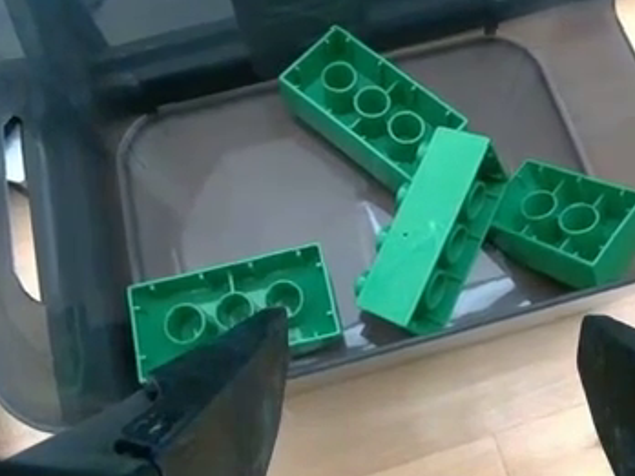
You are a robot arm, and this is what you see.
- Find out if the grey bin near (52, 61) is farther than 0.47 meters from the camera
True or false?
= False.
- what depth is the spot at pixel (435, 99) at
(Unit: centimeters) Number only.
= 20.9
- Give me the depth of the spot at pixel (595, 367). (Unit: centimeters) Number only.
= 9.5
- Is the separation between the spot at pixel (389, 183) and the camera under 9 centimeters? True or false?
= False.
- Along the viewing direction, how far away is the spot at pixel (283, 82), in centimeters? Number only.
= 22.0
